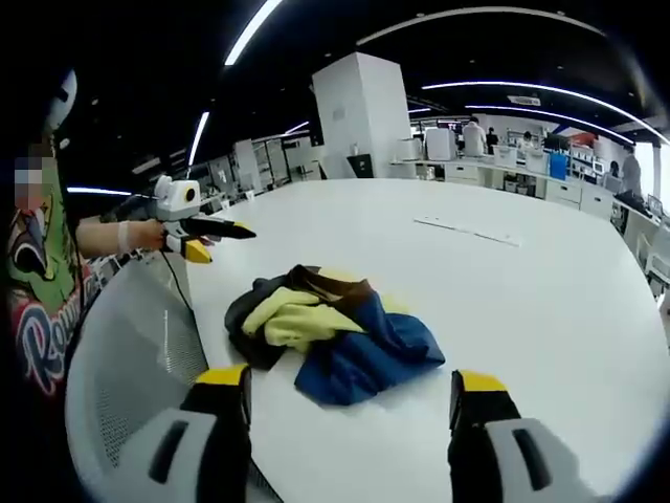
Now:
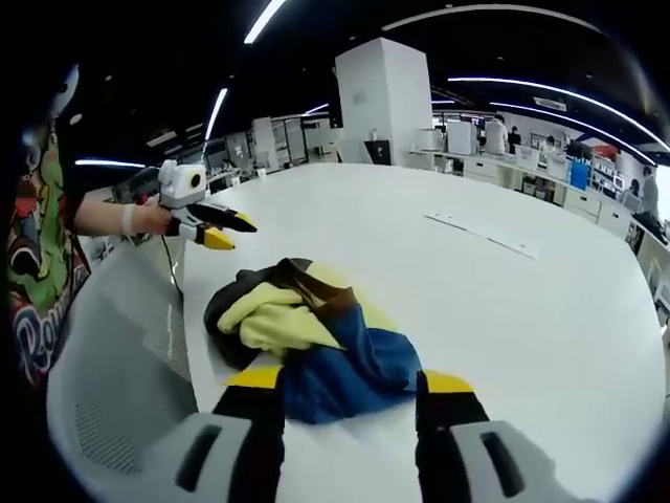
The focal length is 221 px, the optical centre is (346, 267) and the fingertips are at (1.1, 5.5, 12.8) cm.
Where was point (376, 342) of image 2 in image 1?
[394, 323]
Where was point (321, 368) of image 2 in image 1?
[350, 351]
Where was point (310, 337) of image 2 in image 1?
[336, 325]
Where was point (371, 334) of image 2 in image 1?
[389, 317]
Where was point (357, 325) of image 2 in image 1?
[376, 309]
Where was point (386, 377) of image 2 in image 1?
[409, 347]
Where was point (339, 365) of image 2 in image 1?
[366, 346]
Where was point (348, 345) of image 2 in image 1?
[370, 328]
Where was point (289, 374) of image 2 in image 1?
[314, 365]
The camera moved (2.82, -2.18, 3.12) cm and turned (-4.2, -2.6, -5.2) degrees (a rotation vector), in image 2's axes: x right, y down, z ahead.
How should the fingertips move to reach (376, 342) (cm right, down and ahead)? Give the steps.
Match in image 1: (394, 323)
Lens distortion: small
With the camera's turn undone = (394, 323) rotated by (4.2, 2.6, 5.2) degrees = (399, 311)
Disparity in y = 311 - 342 = -31 px
Pixels from centre = 311 - 267 = 44 px
Depth = (focal length · move down - pixels from centre · move ahead) / disparity = (221 · (-2.18) - 44 · 3.12) / (-31) = (-481.78 - 137.28) / (-31) = -619.06 / (-31) = 20.0 cm
Right of the camera ≈ 2.8 cm
Down from the camera ≈ 7.1 cm
Offset = (right, down, depth) - fingertips = (2.8, 7.1, 20.0) - (1.1, 5.5, 12.8) = (1.7, 1.6, 7.2) cm
Between the fingers? no
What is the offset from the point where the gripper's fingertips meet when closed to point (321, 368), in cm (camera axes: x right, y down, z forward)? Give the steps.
Match in image 1: (350, 351)
Lens distortion: too large to triangulate
Depth ≈ 17.7 cm
Right of the camera ≈ -2.2 cm
Down from the camera ≈ 8.8 cm
Offset = (right, down, depth) - fingertips = (-2.2, 8.8, 17.7) - (1.1, 5.5, 12.8) = (-3.3, 3.3, 4.9) cm
Between the fingers? no
